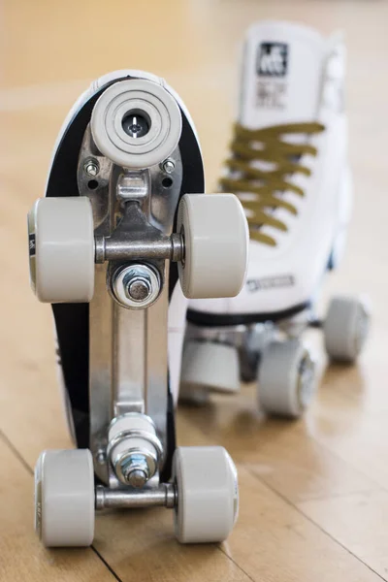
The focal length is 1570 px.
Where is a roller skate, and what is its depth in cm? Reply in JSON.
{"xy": [129, 307], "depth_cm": 91.3}
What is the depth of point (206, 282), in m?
0.891
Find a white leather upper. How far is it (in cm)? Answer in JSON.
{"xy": [324, 184], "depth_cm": 124.6}
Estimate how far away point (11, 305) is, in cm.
137.7
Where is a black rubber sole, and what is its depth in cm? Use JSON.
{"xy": [242, 317], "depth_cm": 113.0}
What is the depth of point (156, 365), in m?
0.974
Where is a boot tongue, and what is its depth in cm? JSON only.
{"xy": [280, 75], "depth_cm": 124.8}
